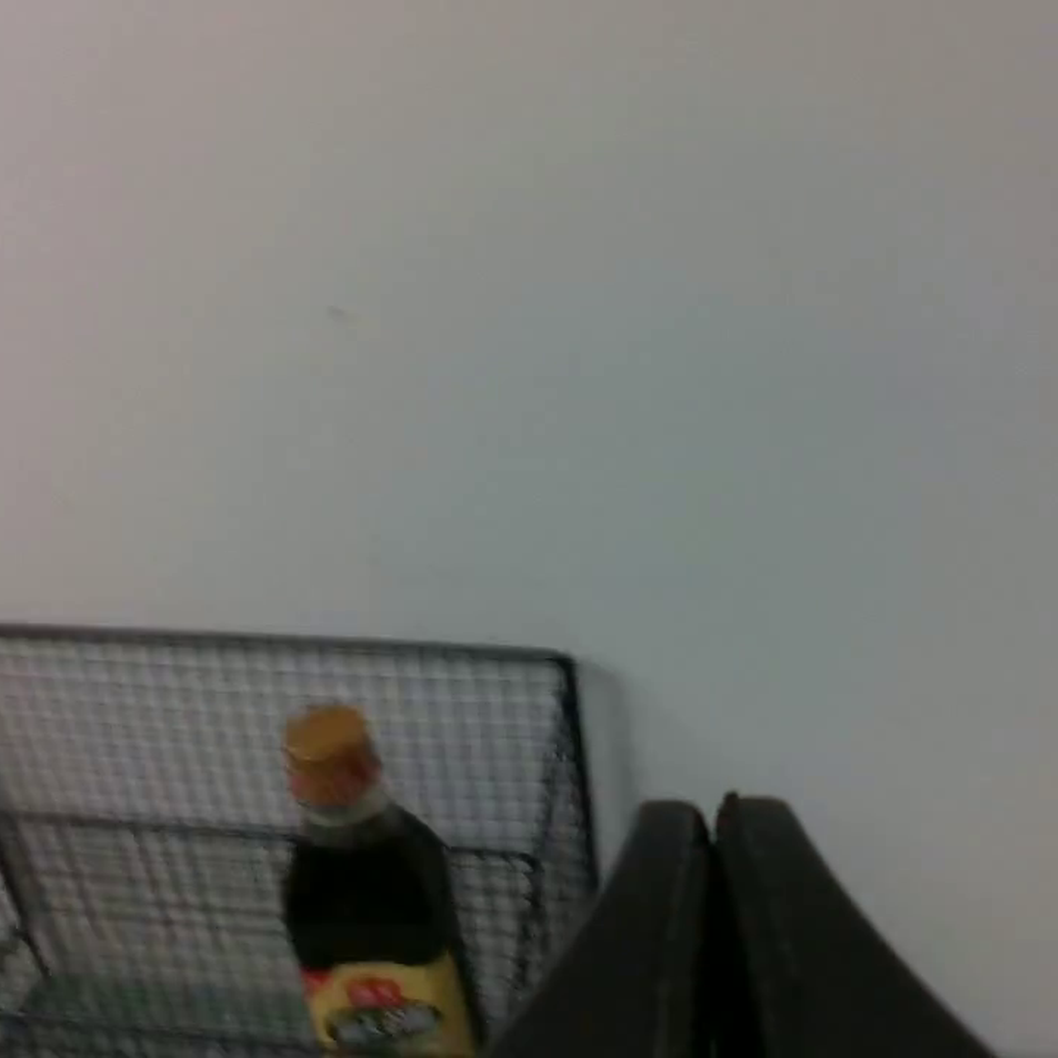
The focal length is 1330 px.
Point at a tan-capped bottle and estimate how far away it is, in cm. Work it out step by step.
Pixel: (368, 898)
Edges: (283, 906), (449, 869)
Apparent size = sqrt((449 - 283)**2 + (906 - 869)**2) = 170 px
Real size ~ 6.6 cm
Distance = focal length * real size / apparent size = 1330 * 6.6 / 170 = 51.6 cm
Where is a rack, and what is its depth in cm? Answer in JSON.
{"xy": [141, 735], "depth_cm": 70.2}
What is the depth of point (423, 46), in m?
0.493
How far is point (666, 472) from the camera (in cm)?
57.1
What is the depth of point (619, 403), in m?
0.557
